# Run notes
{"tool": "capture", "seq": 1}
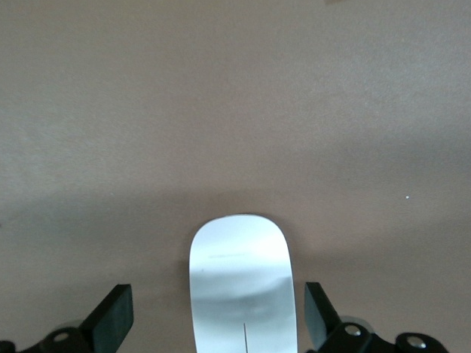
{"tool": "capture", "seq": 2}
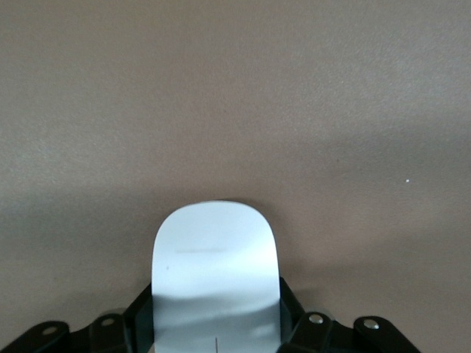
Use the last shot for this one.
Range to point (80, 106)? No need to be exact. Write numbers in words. fourteen centimetres
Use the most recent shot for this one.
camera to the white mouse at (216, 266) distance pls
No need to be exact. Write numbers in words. fourteen centimetres
